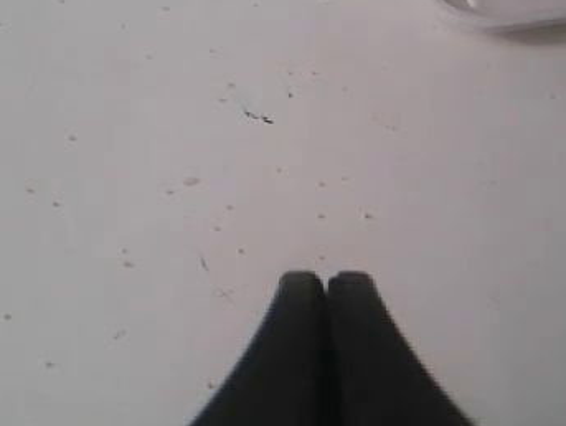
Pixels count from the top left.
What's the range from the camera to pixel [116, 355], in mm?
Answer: 266 mm.
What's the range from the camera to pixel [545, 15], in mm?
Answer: 320 mm.
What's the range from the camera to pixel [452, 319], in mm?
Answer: 252 mm.
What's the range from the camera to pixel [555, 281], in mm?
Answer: 254 mm.
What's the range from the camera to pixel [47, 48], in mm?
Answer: 374 mm.
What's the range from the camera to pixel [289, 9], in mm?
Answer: 363 mm.
